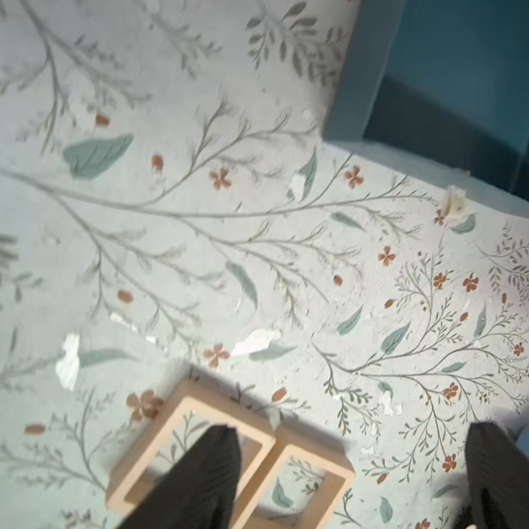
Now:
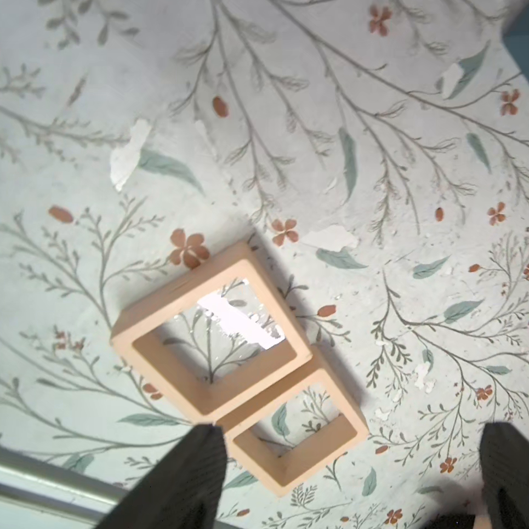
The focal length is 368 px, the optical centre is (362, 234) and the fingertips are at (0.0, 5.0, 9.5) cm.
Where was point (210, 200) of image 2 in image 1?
[146, 362]
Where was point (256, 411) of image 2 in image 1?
[249, 501]
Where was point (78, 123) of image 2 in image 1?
[23, 360]
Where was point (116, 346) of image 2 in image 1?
[113, 504]
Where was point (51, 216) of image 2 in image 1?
[28, 434]
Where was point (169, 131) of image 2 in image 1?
[93, 332]
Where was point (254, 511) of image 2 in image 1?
out of view
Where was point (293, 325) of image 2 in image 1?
[249, 423]
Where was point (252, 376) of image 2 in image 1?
[235, 475]
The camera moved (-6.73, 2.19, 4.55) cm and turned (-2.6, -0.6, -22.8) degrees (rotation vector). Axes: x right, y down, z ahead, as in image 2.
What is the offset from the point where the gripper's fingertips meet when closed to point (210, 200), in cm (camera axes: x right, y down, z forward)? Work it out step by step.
Same point in image 1: (146, 362)
Lens distortion: small
Corrected for the turn = (146, 362) rotated by (2.6, 0.6, 22.8) degrees = (124, 252)
Shift in x = 124 - 210 = -86 px
Pixels from centre = 124 - 362 = -238 px
Depth = (focal length * move right - pixels from centre * move ahead) / shift = (368 * (-6.73) - (-238) * 4.55) / (-86) = (-2476.64 - (-1082.9)) / (-86) = -1393.74 / (-86) = 16.2 cm
Right of the camera = (x - centre x) * depth / focal length = (210 - 362) * 16.2 / 368 = -6.7 cm
Down from the camera = (y - centre y) * depth / focal length = (200 - 234) * 16.2 / 368 = -1.5 cm
Offset = (right, down, depth) - fingertips = (-6.7, -1.5, 16.2) - (0.0, 5.0, 9.5) = (-6.7, -6.5, 6.7) cm
Between the fingers? no
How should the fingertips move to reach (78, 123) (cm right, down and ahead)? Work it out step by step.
Same point in image 1: (23, 360)
Lens distortion: small, but non-square pixels can throw off triangulation
Depth by eye ≈ 14.3 cm
Right of the camera ≈ -11.0 cm
Down from the camera ≈ -4.1 cm
Offset = (right, down, depth) - fingertips = (-11.0, -4.1, 14.3) - (0.0, 5.0, 9.5) = (-11.0, -9.1, 4.8) cm
Between the fingers? no
